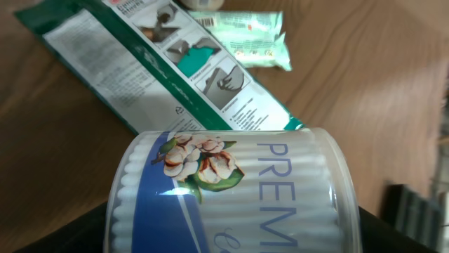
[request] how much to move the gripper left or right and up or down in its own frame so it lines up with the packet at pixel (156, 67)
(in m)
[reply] 0.072 metres to the left / 0.023 metres up
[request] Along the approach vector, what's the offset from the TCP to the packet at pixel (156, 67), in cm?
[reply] 16.9 centimetres
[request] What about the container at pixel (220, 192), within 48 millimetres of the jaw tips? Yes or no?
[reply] yes
